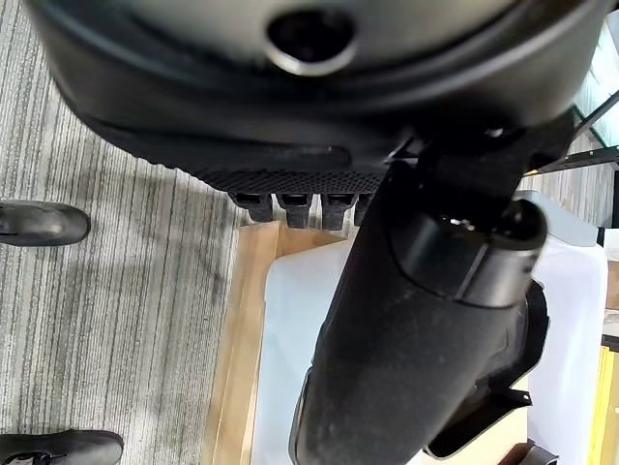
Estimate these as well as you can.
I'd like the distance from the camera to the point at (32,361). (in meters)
About 0.432 meters
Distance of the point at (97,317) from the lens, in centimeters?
About 47.2 centimeters
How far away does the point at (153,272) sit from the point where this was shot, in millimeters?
About 507 millimeters
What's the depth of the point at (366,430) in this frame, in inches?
About 3.4 inches
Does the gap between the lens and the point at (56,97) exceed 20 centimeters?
Yes
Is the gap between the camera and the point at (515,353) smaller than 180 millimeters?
No
